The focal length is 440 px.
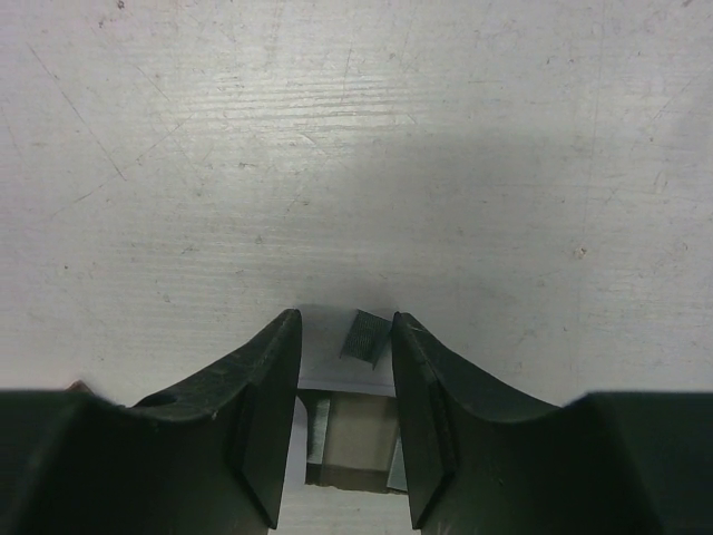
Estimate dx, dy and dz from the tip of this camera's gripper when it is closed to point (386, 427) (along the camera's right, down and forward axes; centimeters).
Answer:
(1.5, 4.0, 1.1)

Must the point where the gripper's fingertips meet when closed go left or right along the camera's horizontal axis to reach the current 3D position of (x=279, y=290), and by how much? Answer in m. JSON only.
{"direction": "left", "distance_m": 0.023}

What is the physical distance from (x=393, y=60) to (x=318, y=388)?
0.112 m

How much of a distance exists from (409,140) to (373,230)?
3.0 cm

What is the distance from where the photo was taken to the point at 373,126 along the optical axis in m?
0.136

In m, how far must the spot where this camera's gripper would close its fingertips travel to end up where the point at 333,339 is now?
0.009

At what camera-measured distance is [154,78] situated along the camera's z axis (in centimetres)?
13.6

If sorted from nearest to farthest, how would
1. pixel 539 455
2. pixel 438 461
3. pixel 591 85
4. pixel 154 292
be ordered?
1. pixel 539 455
2. pixel 438 461
3. pixel 591 85
4. pixel 154 292

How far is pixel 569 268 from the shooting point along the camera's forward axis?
0.144m

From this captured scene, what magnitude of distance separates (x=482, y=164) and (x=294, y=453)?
120 mm

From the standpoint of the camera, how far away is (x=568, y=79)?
131 millimetres

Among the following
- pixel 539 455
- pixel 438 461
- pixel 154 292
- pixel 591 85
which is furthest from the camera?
pixel 154 292

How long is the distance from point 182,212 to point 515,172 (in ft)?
0.357

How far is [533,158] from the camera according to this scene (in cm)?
13.6

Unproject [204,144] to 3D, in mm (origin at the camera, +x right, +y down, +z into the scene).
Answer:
(-48, -39, 140)

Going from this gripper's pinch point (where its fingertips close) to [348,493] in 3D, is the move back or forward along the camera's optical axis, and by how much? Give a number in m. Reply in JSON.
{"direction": "forward", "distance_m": 0.019}

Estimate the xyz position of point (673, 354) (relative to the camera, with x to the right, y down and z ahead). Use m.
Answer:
(0.110, 0.031, 0.149)

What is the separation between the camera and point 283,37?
0.431ft

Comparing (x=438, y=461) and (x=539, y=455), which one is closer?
(x=539, y=455)

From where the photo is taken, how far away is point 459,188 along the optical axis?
0.458ft

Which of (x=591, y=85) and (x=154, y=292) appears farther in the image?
(x=154, y=292)

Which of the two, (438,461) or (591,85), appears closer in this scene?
(438,461)

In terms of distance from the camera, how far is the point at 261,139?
0.455 ft

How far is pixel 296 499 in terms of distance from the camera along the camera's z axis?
17.0 centimetres

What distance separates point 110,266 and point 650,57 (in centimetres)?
18.4

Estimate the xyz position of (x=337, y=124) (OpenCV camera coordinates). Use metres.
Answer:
(-0.005, -0.044, 0.137)

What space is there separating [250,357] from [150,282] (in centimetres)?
7.2
